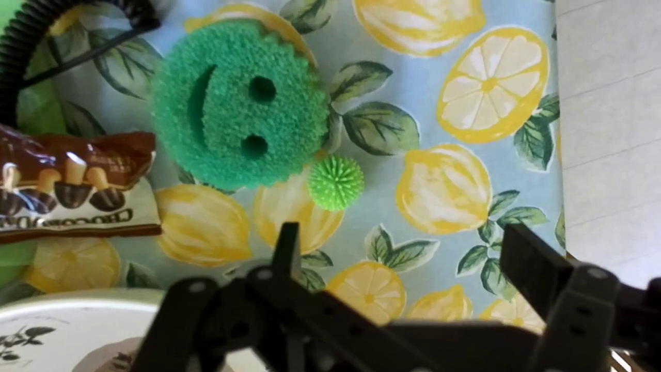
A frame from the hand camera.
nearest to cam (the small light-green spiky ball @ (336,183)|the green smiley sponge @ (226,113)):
green smiley sponge
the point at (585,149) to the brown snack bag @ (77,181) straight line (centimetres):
129.9
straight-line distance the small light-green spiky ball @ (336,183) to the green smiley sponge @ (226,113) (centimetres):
8.0
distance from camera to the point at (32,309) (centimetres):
22.7
